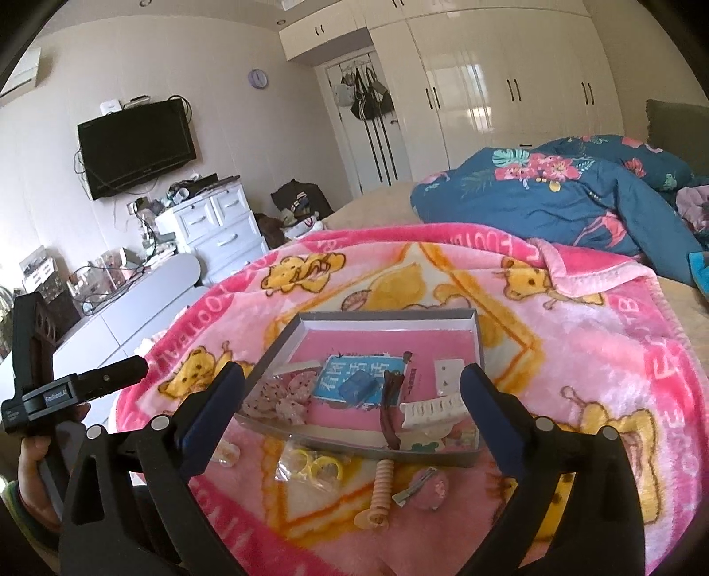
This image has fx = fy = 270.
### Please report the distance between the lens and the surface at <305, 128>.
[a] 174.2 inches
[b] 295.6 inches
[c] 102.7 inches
[c] 102.7 inches

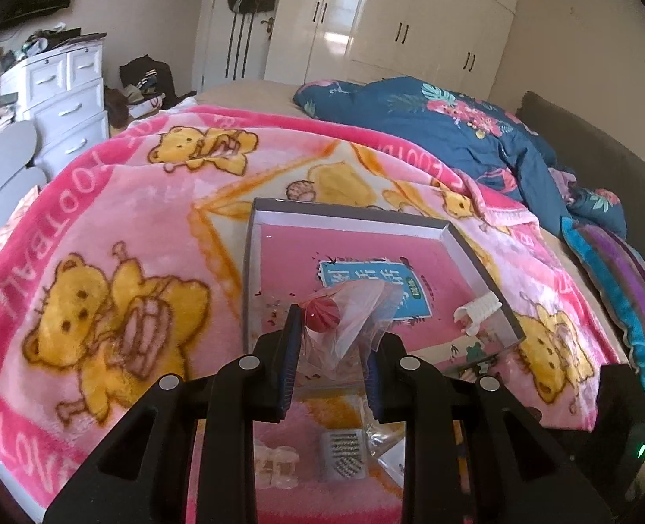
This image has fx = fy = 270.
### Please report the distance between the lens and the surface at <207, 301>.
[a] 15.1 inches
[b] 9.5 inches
[b] 9.5 inches

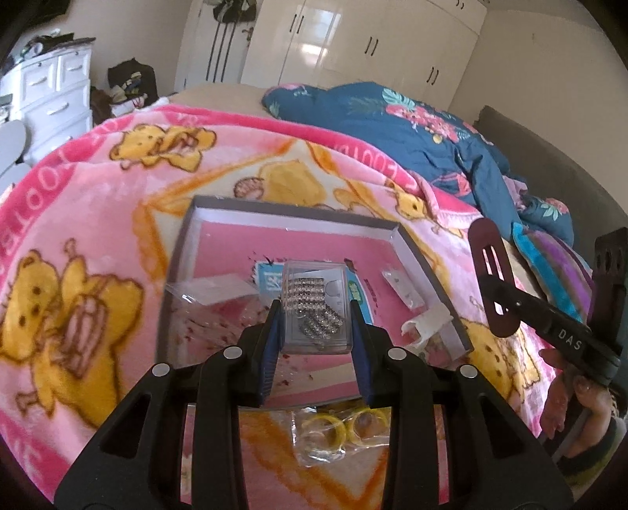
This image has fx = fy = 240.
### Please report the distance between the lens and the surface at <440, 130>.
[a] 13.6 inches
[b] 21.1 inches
[b] 21.1 inches

